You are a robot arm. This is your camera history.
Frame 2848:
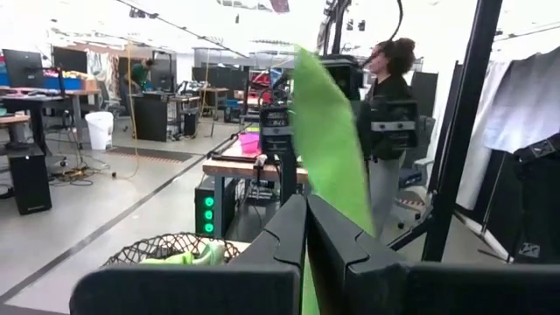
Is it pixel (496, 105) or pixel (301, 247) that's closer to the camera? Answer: pixel (301, 247)
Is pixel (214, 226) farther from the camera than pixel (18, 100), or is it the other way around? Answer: pixel (18, 100)
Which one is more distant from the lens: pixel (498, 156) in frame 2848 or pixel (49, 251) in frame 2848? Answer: pixel (498, 156) in frame 2848
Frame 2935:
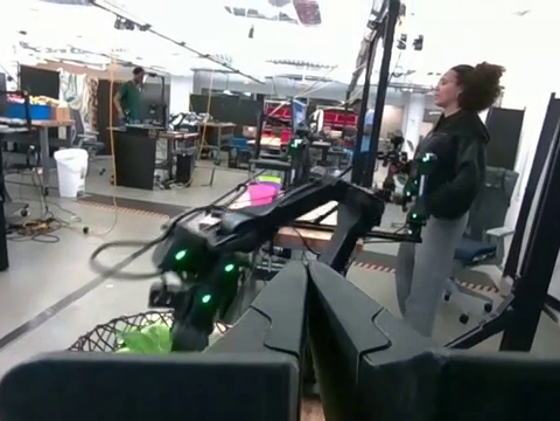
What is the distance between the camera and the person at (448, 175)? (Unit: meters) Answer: 1.88
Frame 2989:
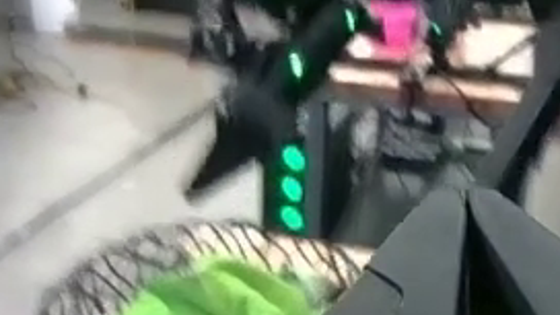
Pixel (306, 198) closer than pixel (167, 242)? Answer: No
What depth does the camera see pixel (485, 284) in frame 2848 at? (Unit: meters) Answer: 0.04
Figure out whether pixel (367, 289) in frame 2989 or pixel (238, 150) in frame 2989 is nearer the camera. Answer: pixel (367, 289) in frame 2989
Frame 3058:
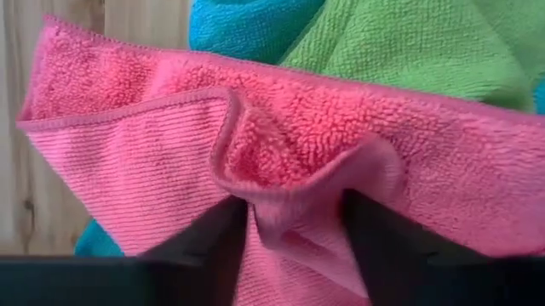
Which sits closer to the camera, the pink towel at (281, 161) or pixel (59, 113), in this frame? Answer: pink towel at (281, 161)
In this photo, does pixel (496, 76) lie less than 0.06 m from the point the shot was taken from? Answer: No
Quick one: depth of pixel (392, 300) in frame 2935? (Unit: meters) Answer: 3.07
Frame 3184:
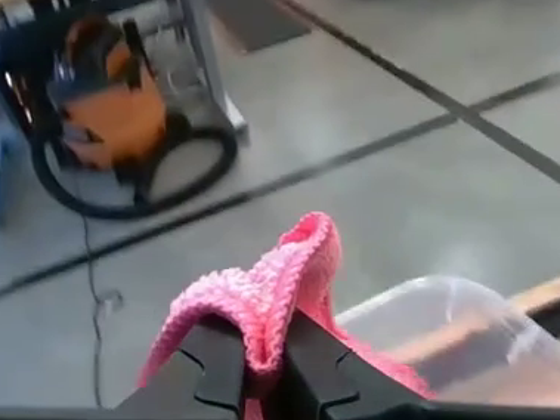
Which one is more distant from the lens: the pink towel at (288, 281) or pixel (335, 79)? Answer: pixel (335, 79)
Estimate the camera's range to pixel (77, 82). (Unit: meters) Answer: 1.95
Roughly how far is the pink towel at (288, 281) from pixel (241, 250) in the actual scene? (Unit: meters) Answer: 1.64
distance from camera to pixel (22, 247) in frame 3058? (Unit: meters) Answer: 0.15
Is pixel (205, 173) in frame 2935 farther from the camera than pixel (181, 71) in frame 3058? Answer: Yes
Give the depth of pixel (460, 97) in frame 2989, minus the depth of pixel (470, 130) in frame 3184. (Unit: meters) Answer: -0.34
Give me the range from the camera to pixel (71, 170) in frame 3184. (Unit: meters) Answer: 2.25
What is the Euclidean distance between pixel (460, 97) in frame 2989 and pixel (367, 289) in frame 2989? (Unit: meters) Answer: 1.72
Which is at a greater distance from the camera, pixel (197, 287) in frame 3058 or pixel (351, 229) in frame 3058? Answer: pixel (351, 229) in frame 3058
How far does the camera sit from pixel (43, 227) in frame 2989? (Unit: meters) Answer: 2.83
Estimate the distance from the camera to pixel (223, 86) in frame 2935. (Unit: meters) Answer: 5.72
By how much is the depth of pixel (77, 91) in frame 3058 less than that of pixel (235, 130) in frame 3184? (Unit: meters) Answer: 2.07
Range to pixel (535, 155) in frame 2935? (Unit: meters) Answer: 3.46
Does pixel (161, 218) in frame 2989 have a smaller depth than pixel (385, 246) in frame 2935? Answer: Yes
